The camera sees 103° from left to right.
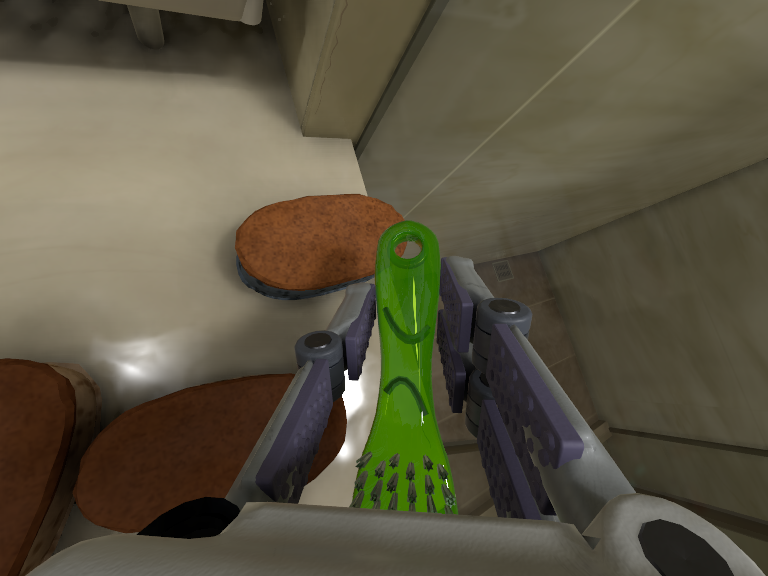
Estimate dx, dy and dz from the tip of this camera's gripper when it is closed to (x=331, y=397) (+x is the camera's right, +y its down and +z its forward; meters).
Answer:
(-0.026, 0.021, -0.035)

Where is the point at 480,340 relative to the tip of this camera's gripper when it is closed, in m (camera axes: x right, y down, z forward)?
(0.018, 0.002, -0.041)

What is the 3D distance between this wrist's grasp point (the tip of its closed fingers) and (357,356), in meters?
0.03

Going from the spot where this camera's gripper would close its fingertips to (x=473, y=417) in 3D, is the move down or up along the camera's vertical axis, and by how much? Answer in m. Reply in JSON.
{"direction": "down", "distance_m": 0.029}

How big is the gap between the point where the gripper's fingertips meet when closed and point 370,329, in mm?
17

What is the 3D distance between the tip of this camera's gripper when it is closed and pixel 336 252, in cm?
8.9

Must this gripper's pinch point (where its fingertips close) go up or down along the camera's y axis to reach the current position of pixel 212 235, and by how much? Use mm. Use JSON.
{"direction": "up", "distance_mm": 49}

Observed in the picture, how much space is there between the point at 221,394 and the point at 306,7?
246 millimetres

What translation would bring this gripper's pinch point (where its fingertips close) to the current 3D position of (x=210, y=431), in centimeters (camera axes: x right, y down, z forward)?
(-9.4, 5.6, 1.9)

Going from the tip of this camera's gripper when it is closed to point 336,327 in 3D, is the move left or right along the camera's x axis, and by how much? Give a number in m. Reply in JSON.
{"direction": "left", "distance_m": 0.026}

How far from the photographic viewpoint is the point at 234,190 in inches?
8.71

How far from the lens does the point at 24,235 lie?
16.7 cm

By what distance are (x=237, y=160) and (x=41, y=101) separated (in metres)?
0.11

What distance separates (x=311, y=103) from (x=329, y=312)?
15.6 cm

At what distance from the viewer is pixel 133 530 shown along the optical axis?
130mm

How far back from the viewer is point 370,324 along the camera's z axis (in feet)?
0.42

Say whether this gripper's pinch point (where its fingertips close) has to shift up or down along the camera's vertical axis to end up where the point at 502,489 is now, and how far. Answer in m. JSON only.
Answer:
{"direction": "down", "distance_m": 0.036}

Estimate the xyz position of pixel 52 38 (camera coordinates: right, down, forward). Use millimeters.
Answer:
(-213, -160, 196)

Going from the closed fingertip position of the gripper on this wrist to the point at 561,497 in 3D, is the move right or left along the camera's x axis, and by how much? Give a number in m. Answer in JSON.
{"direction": "right", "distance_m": 0.017}

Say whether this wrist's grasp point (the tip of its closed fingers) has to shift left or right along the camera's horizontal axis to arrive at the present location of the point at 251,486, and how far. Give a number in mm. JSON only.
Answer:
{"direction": "left", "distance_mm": 34}
